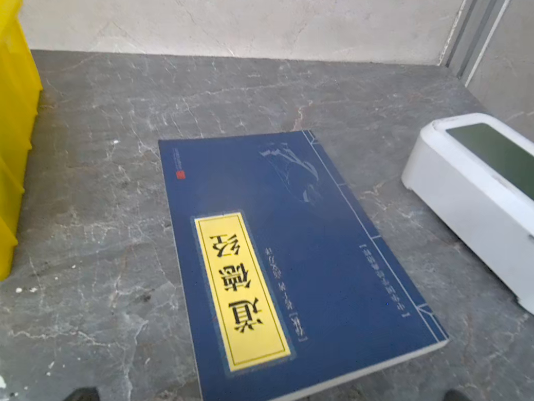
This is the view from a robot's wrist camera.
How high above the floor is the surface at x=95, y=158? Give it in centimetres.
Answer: 0.0 centimetres
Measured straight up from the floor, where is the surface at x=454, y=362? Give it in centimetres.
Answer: 0.0 centimetres
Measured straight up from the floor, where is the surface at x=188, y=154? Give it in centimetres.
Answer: 1.5 centimetres
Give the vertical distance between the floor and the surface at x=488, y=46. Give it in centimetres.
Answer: 2.9 centimetres
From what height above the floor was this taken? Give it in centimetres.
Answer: 17.9 centimetres
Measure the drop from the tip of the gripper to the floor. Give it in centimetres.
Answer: 7.7 centimetres
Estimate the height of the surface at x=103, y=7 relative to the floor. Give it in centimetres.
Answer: 3.5 centimetres
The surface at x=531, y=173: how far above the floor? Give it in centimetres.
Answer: 4.6 centimetres
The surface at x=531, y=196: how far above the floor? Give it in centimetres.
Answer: 4.7 centimetres
